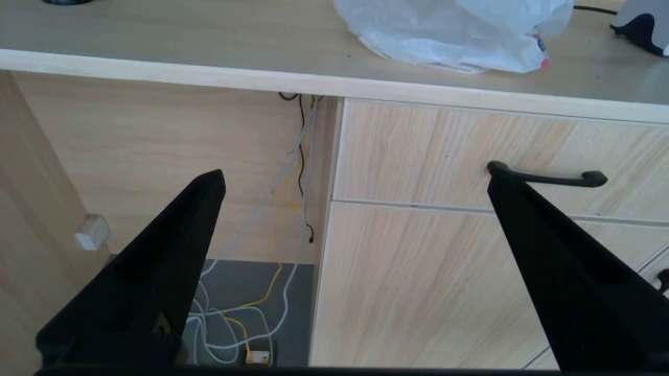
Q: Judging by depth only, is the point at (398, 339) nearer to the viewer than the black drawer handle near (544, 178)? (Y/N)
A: N.
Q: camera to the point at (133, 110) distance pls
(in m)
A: The camera is 0.841 m from the point at (133, 110).
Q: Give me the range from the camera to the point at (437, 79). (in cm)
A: The camera is 30.5 cm from the point at (437, 79).
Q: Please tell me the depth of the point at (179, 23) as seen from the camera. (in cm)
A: Looks like 37.1 cm.
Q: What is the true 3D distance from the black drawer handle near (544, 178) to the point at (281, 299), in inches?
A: Roughly 38.4 in in a straight line.
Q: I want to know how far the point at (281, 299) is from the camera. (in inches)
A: Estimated at 45.9 in.
